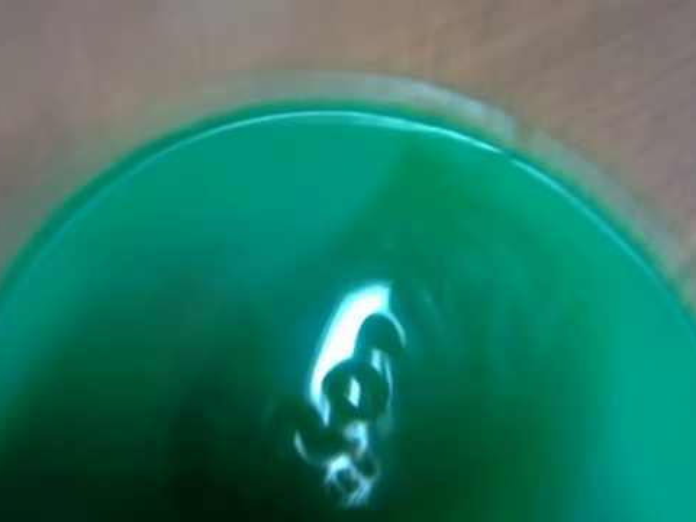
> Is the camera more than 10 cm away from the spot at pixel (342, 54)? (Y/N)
Y
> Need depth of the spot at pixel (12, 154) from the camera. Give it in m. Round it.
0.15 m
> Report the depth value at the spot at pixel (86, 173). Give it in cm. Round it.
15 cm
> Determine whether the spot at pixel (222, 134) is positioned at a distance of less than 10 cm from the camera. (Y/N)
N
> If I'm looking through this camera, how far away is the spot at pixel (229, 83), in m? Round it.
0.18 m
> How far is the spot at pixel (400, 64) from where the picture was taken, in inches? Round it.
8 in
